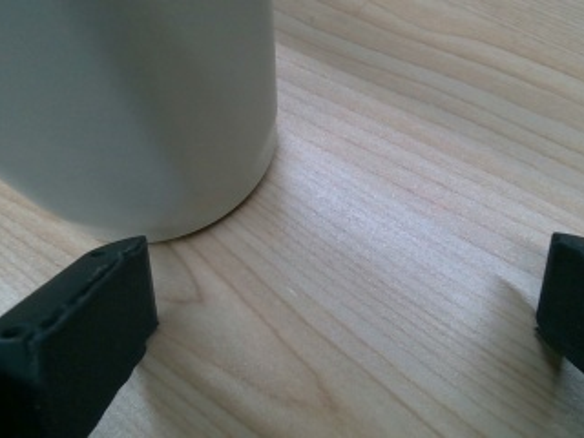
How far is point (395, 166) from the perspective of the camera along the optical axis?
0.118 metres

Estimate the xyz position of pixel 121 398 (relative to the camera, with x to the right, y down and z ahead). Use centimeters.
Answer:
(-3.9, 4.2, 9.3)

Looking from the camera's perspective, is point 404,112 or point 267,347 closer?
point 267,347

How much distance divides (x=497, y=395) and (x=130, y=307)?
0.270 feet

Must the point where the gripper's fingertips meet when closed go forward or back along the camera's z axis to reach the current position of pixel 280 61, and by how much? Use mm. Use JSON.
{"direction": "forward", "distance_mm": 28}

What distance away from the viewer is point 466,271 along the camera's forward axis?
103mm

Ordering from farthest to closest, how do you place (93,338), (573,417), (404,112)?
(404,112)
(573,417)
(93,338)

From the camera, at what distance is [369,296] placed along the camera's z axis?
0.101 metres

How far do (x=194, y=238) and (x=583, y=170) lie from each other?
11.6 cm

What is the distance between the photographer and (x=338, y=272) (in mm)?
104

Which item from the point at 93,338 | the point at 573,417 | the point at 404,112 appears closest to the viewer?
the point at 93,338

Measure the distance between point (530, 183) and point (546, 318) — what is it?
0.047m

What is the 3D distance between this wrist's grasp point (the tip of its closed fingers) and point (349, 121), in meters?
0.041

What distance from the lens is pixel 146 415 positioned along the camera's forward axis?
0.300ft

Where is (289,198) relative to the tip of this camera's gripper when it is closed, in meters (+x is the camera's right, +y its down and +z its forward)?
(-0.015, -0.012, 0.003)

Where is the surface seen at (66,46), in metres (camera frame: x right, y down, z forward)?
(-0.029, -0.022, 0.051)

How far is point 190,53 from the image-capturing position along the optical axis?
6.3 centimetres

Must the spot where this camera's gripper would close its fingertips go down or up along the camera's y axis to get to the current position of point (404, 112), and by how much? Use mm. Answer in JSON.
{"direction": "up", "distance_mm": 41}

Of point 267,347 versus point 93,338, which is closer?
point 93,338

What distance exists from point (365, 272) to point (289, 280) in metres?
0.020

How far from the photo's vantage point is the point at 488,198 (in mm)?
112

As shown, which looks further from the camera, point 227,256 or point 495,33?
point 495,33

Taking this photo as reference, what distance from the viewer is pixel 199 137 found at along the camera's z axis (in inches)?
3.09

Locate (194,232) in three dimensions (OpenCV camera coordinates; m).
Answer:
(-0.027, 0.004, 0.112)

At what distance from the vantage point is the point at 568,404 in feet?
0.288

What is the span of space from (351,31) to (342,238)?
0.083 meters

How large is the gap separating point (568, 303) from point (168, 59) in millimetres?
83
